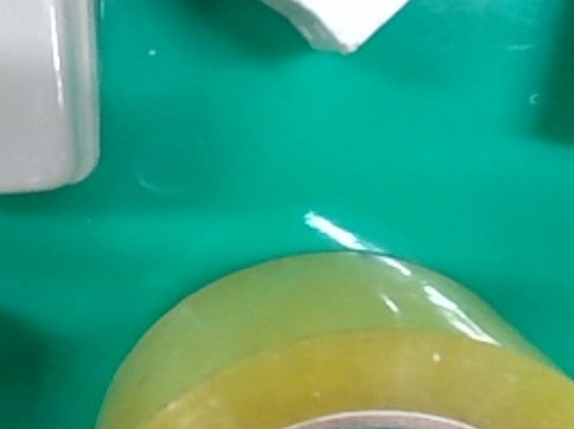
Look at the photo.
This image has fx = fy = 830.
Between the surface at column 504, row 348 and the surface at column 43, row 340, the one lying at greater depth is the surface at column 43, row 340.
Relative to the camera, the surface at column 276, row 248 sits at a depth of 18.0 cm.
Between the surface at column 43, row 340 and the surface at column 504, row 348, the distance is 9.8 cm.
